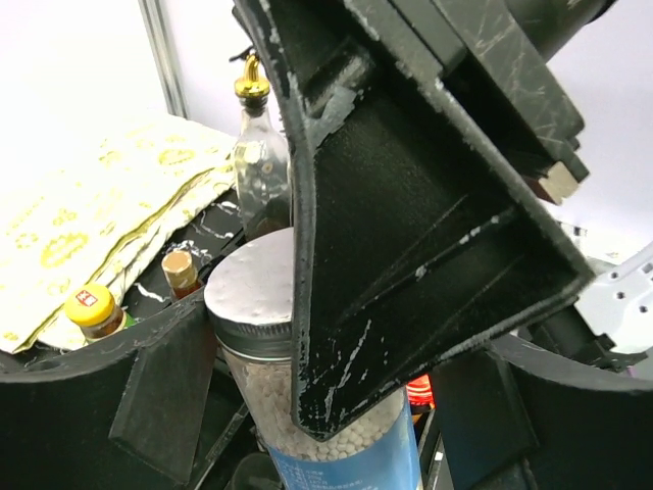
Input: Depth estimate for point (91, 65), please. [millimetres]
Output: 651 millimetres
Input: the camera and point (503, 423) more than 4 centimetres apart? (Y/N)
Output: Y
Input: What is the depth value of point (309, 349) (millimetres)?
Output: 94 millimetres
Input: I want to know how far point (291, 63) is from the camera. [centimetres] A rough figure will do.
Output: 7 centimetres
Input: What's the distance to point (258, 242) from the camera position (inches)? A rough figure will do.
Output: 5 inches
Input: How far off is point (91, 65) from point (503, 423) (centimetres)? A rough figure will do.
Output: 79 centimetres
